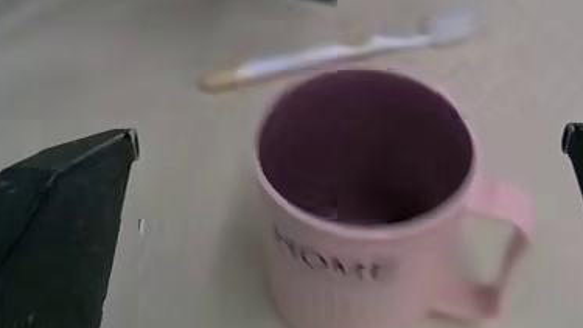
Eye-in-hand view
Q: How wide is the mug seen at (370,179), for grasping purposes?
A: About 0.094m.
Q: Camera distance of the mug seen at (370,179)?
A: About 0.271m.
